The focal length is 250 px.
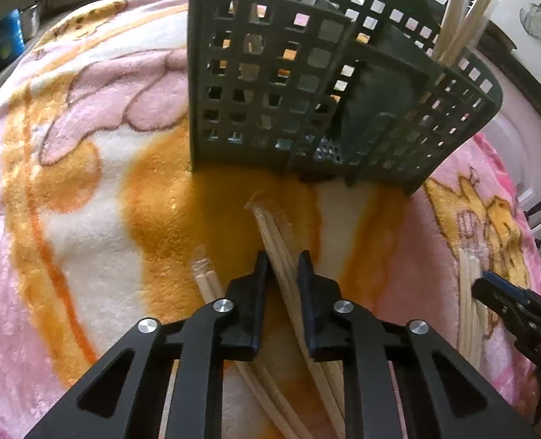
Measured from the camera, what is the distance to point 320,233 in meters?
0.145

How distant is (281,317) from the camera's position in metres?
0.118

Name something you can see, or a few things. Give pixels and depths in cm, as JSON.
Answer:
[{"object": "dark grey perforated utensil basket", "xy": [282, 86], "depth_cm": 10.2}]

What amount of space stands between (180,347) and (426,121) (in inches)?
6.54

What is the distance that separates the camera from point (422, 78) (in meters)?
0.088

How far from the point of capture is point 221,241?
12.9 cm

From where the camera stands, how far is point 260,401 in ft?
0.313

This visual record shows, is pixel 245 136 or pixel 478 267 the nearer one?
pixel 245 136

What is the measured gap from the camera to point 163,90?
0.564ft

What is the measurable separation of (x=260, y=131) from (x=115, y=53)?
221 mm

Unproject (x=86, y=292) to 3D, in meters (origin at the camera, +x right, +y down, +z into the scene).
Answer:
(-0.096, 0.040, 0.098)

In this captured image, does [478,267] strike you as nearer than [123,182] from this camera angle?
No

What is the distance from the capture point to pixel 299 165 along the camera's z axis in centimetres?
15.3

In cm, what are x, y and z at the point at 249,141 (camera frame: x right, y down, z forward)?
(-1.2, -4.4, 13.4)

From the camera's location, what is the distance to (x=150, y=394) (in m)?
0.050

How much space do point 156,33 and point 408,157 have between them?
1.038ft

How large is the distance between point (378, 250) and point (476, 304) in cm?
11.5

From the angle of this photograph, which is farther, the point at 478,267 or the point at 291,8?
the point at 478,267
